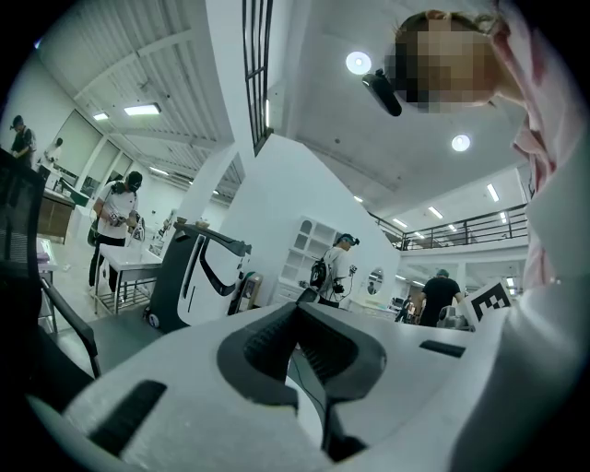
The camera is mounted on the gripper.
Q: Where along the depth axis is the surface at [281, 267], counting from the camera?
A: 2.22 m.
Q: Give me the direct distance from the surface at [379, 308] to the surface at [265, 209].
A: 2.96 m.
Q: which one is more distant the surface at [171, 171] or the surface at [373, 274]
A: The surface at [171, 171].
Q: Let me check the distance from the surface at [281, 267] to the surface at [373, 274].
A: 2.08 m.
Q: What's the z-distance of the surface at [249, 183] from the camera?
A: 2.58 m.
Q: Depth reading at the surface at [379, 308]?
A: 2.33 m.
